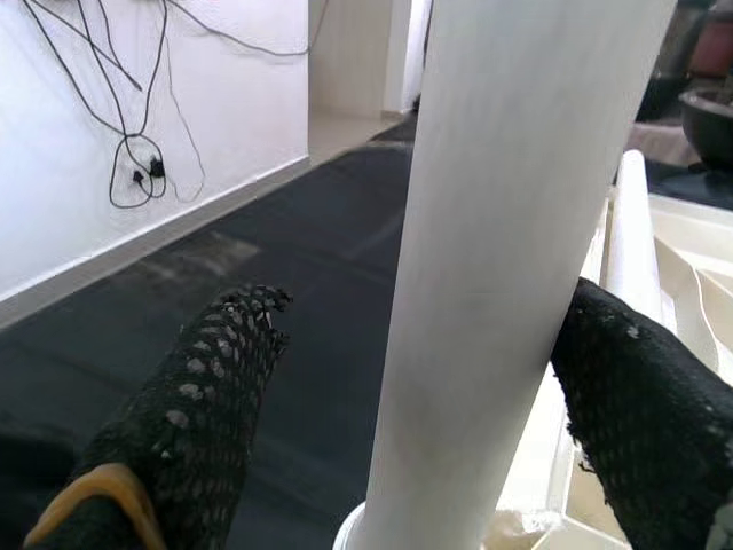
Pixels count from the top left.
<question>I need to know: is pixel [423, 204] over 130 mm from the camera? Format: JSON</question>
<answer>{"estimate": false}</answer>
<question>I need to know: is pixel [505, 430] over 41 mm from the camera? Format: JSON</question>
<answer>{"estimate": true}</answer>
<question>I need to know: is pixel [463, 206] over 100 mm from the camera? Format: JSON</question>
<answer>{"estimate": false}</answer>
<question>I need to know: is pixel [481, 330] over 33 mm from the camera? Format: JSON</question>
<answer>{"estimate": true}</answer>
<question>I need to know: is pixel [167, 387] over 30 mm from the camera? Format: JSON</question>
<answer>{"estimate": true}</answer>
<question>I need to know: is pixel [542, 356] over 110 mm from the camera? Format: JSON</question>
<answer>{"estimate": false}</answer>
